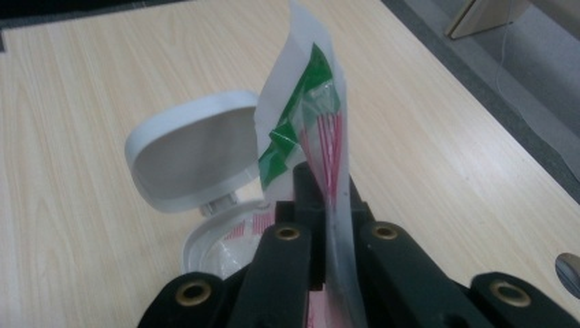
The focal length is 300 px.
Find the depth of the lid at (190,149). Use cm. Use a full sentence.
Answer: In camera coordinates, the lid at (190,149) has a depth of 14 cm.
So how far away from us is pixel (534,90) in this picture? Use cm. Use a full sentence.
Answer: The distance from the camera to pixel (534,90) is 135 cm.
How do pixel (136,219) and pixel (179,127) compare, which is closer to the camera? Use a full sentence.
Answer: Depth-wise, of pixel (136,219) and pixel (179,127), the nearer is pixel (179,127).
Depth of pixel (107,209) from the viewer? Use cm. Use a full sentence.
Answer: The estimated depth of pixel (107,209) from the camera is 27 cm.
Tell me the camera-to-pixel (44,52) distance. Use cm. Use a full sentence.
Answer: Pixel (44,52) is at a depth of 35 cm.
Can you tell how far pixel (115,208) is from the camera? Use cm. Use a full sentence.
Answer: Pixel (115,208) has a depth from the camera of 28 cm.
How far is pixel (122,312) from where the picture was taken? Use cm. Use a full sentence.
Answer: The z-distance from the camera to pixel (122,312) is 24 cm.
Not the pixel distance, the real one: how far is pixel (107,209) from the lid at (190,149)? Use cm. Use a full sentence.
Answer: From pixel (107,209) to the lid at (190,149) it is 19 cm.
